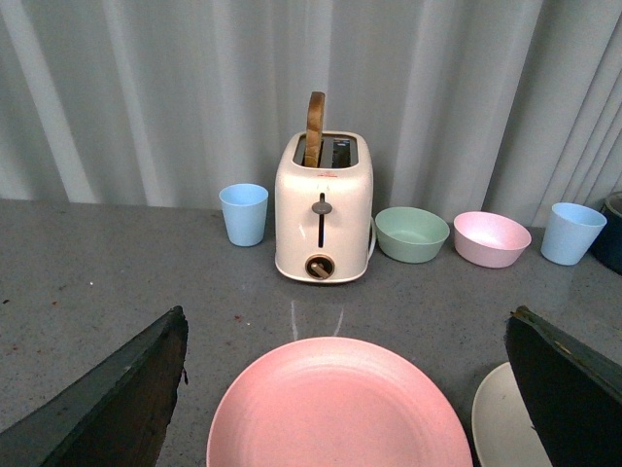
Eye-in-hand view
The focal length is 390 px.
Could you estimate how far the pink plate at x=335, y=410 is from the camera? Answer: roughly 0.395 metres
